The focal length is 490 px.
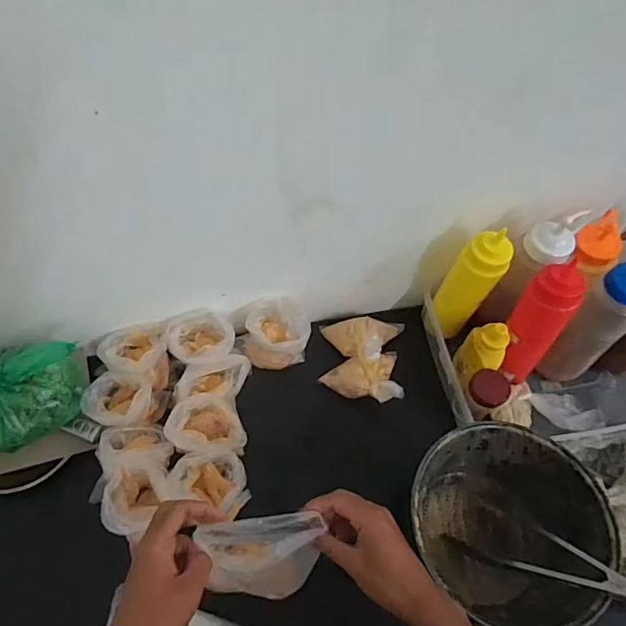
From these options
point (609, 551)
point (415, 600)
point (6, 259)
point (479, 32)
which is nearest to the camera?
point (415, 600)

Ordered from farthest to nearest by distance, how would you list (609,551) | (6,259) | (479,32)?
(6,259) → (609,551) → (479,32)

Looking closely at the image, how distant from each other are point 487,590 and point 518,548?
0.072m

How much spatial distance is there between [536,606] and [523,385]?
0.310 metres

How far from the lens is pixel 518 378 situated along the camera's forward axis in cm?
79.0

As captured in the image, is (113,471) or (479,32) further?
(113,471)

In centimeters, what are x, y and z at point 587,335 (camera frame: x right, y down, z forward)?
(38.5, 3.5, 73.2)

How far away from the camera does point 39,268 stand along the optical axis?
0.734m

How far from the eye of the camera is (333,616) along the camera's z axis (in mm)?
749

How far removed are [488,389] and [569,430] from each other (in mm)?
138

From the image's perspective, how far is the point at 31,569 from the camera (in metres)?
0.661

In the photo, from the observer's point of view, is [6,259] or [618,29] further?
[6,259]

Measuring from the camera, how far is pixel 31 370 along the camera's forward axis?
0.621m

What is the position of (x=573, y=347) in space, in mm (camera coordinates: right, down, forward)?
(378, 53, 755)

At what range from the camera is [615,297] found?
0.672 metres

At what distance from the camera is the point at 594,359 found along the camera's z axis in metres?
0.794

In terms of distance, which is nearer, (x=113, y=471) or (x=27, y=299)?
(x=113, y=471)

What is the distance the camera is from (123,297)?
83.9 cm

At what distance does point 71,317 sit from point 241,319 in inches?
11.44

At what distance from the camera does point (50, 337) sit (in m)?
0.777

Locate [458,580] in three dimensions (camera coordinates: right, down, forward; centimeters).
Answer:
(19.6, 36.8, 67.4)

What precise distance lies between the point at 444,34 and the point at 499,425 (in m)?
0.454

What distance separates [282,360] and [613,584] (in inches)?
19.46
